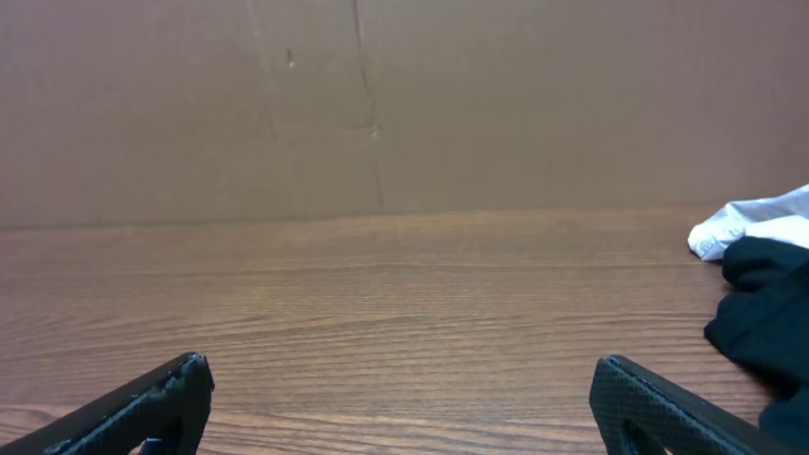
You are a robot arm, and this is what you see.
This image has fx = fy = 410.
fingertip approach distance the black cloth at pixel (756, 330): 186 millimeters.
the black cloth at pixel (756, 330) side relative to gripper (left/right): Right.
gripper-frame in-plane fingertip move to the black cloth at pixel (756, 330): Right by 278 millimeters; down by 136 millimeters.
